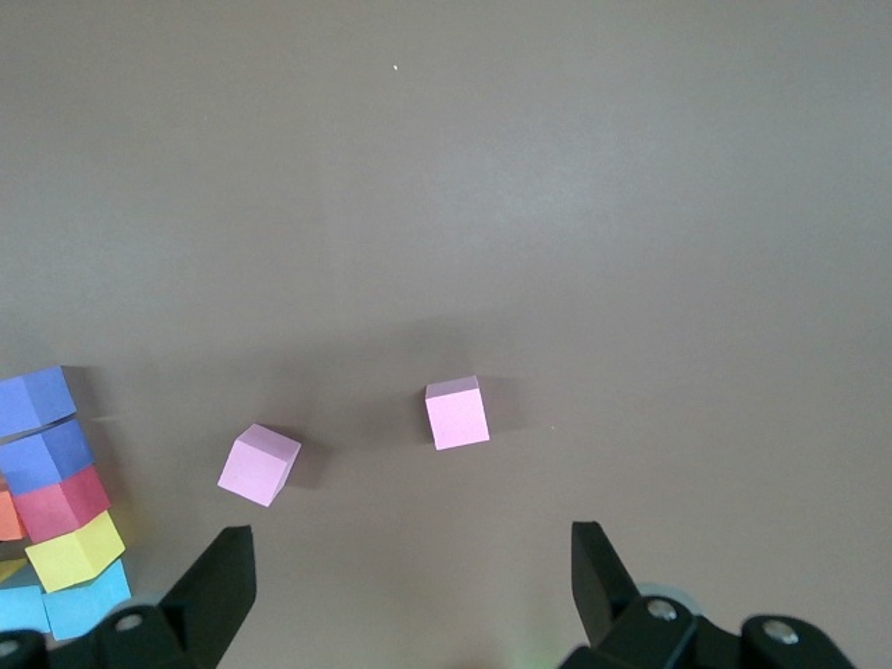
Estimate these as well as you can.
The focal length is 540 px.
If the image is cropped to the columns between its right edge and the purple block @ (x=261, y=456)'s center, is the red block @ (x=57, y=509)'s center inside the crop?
no
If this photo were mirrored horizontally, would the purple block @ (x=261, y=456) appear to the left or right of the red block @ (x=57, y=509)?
left
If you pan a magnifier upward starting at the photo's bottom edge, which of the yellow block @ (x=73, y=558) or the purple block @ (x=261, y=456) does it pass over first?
the yellow block
